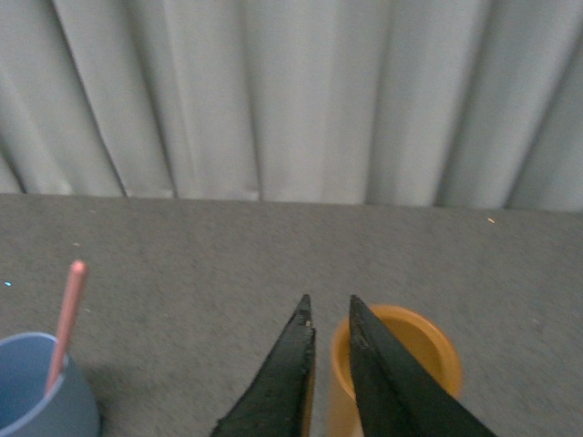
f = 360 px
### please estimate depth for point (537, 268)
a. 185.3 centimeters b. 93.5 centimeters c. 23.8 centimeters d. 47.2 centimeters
d

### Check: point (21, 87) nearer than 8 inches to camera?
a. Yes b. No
b

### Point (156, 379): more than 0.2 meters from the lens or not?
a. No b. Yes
b

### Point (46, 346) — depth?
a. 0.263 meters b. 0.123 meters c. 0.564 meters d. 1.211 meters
a

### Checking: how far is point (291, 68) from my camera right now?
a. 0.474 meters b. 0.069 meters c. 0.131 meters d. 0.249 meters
a

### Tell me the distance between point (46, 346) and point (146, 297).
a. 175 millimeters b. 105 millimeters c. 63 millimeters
a

